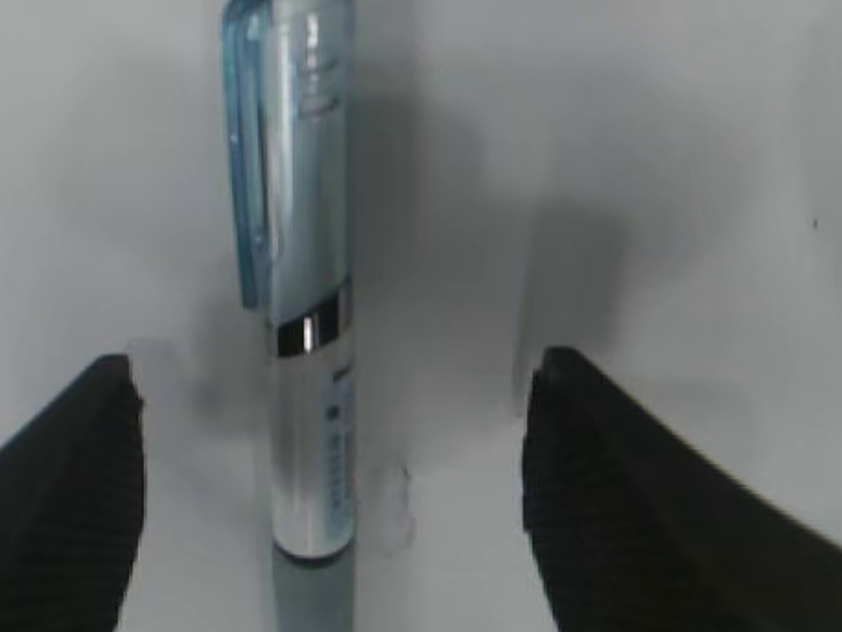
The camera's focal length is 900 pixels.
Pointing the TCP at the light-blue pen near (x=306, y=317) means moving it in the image up.
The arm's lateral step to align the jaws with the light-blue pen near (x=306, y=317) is 0.3 centimeters to the left.
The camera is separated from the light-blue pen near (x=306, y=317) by 11.5 centimeters.
